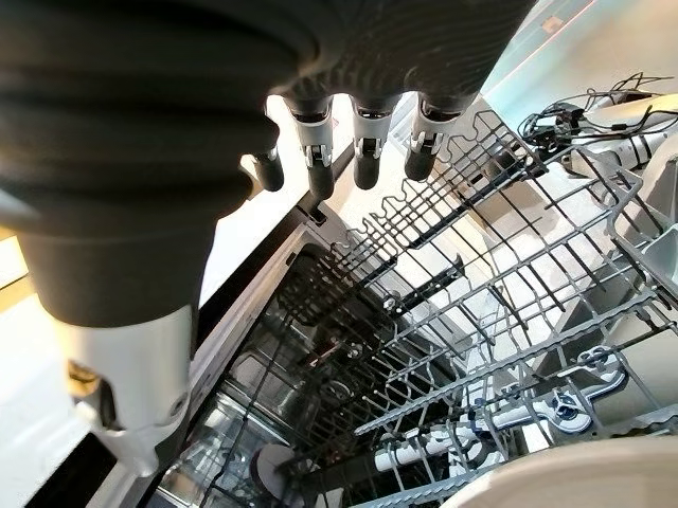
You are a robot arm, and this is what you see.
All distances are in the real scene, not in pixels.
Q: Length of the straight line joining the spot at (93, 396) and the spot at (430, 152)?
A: about 6.4 inches
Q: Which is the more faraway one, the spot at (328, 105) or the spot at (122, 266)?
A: the spot at (328, 105)
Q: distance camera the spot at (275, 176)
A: about 7.3 inches
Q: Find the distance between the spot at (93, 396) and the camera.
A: about 2.7 inches
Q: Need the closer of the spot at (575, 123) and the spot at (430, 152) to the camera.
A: the spot at (430, 152)
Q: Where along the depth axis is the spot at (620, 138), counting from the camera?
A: about 28.3 inches
